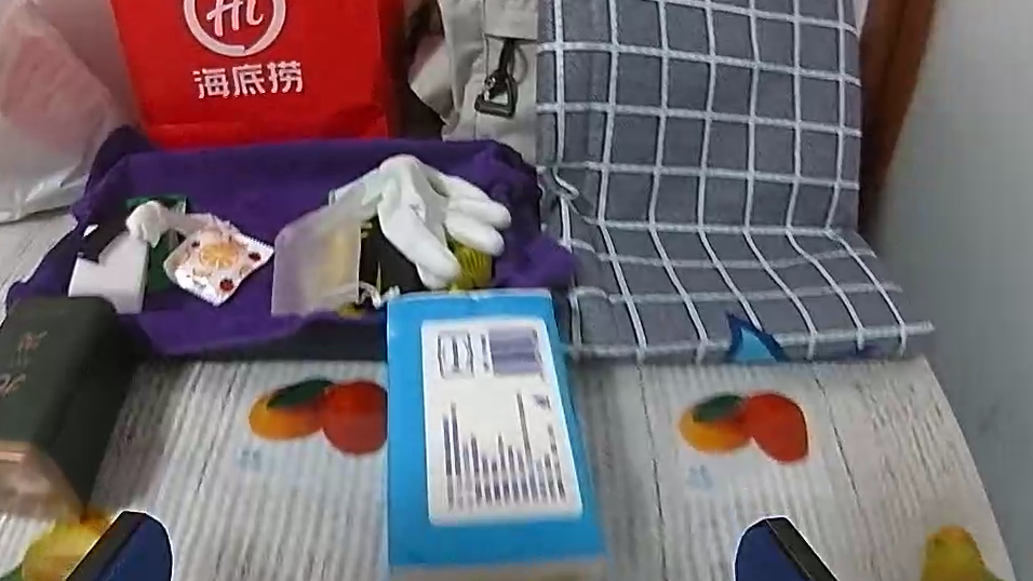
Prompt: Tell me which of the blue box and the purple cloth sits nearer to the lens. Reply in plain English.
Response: Of the blue box and the purple cloth, the lower depth value goes to the blue box.

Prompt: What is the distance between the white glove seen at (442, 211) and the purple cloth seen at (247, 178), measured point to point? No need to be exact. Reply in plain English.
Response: From the white glove to the purple cloth it is 21 cm.

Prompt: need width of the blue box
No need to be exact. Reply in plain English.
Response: A grasp on the blue box requires a jaw opening of about 9 cm.

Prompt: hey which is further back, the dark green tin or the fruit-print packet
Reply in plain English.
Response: Comparing the fruit-print packet and the dark green tin, the more distant object is the fruit-print packet.

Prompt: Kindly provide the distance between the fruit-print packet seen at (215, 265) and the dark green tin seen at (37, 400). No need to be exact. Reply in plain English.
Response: The dark green tin lies at a distance from the fruit-print packet of about 18 cm.

